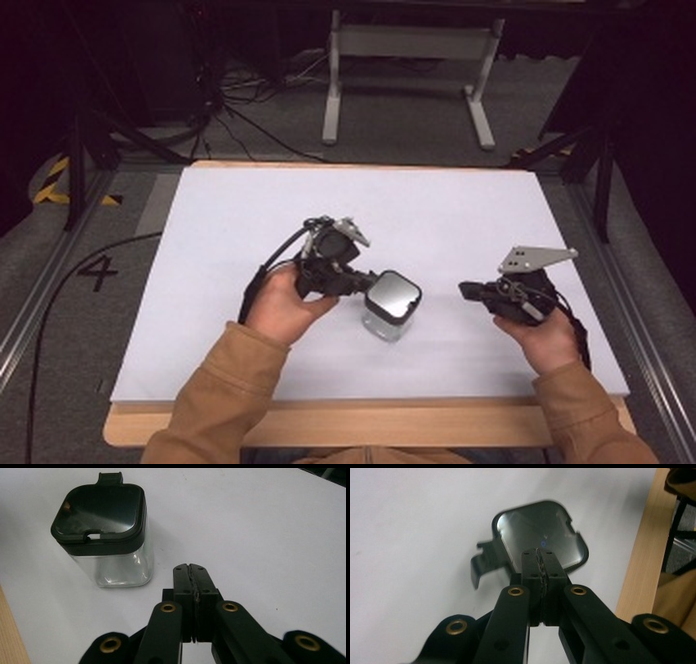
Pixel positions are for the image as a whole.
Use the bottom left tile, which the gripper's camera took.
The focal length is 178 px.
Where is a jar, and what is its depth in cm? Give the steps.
Location: (118, 568)
Edge pixels: (93, 484), (108, 587)
Size in pixels = sqrt((108 - 93)^2 + (587 - 484)^2) = 104 px
Actual size ≈ 10.8 cm
Distance from the camera = focal length * actual size / size in pixels = 178 * 10.8 / 104 = 18.5 cm
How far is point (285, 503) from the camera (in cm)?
29.1
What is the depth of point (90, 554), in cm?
14.8
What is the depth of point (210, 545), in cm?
24.3
